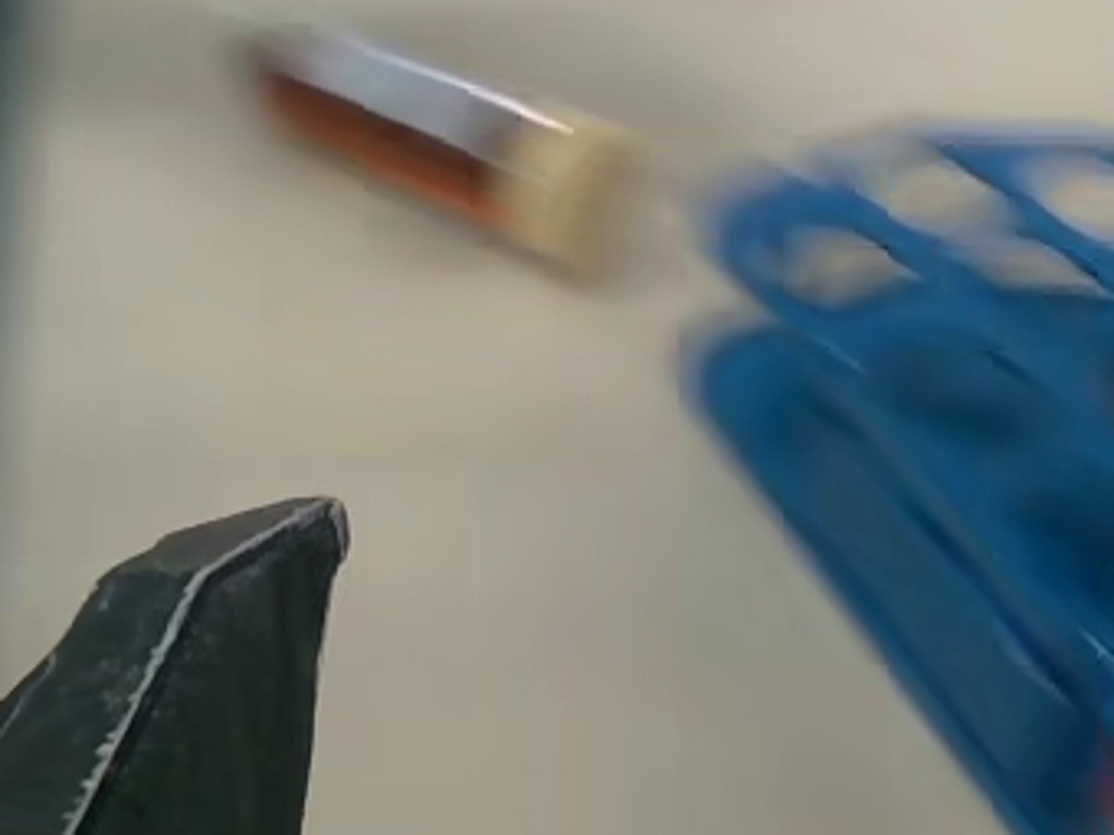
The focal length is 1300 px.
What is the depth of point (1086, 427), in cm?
21.5
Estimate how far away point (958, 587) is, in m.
0.207
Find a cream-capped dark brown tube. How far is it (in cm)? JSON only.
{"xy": [535, 175], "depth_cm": 27.9}
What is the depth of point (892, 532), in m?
0.224
